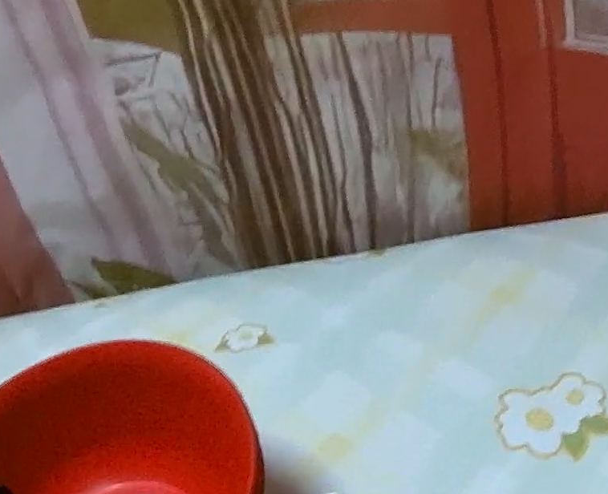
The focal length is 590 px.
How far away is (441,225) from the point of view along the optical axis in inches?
14.00

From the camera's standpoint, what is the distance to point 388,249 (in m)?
0.339

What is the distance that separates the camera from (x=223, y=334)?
28.7 cm

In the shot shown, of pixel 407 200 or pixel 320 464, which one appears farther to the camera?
pixel 407 200

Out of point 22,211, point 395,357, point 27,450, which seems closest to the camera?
point 27,450

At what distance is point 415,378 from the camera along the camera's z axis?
23.8cm

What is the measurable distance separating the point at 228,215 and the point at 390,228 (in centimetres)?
9.9

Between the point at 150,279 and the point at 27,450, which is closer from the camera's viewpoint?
the point at 27,450

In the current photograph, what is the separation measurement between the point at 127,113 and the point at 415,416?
9.28 inches

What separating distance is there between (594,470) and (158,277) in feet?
1.013

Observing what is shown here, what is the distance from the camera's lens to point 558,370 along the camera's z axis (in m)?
0.226

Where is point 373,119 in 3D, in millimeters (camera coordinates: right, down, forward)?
(38, -70, 330)

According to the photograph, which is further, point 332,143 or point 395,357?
point 332,143

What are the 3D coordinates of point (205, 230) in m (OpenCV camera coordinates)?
(-0.062, -0.011, 0.391)

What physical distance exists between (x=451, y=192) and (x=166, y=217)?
0.574ft

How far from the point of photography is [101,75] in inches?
13.11

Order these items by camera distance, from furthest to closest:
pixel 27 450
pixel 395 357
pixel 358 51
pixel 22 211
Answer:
pixel 22 211 → pixel 358 51 → pixel 395 357 → pixel 27 450

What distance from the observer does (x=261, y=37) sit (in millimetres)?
314

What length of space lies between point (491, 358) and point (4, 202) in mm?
326

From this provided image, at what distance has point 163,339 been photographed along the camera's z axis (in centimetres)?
29.5

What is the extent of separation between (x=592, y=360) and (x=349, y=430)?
10.3 centimetres

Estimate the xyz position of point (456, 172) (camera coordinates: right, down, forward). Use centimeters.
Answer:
(8.5, -4.4, 34.0)

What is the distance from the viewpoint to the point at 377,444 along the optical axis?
213 mm
